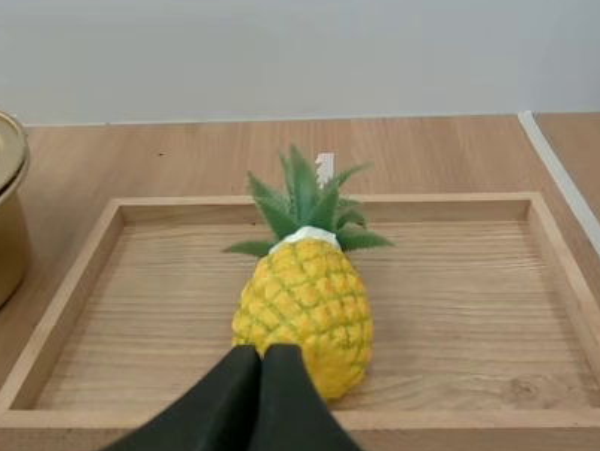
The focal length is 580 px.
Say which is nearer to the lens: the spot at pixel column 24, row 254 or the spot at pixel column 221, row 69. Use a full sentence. In the comparison between the spot at pixel column 24, row 254 and the spot at pixel column 221, row 69, the closer to the camera is the spot at pixel column 24, row 254.
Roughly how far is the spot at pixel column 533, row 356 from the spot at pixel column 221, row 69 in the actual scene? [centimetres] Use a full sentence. Measured in 3D, the distance from the spot at pixel column 533, row 356 to the spot at pixel column 221, row 69 is 32.4 centimetres.
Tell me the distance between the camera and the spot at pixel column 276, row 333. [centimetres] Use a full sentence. Relative to the camera, the spot at pixel column 276, row 333 sits at a depth of 21.6 centimetres.
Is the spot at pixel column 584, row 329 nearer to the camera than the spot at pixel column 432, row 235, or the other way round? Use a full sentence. Between the spot at pixel column 584, row 329 and the spot at pixel column 432, row 235, the nearer to the camera turns out to be the spot at pixel column 584, row 329.
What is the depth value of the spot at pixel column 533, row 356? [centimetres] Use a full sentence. From the look of it, the spot at pixel column 533, row 356 is 26.2 centimetres from the camera.
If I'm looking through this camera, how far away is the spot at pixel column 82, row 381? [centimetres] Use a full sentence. The spot at pixel column 82, row 381 has a depth from the camera of 27.1 centimetres.
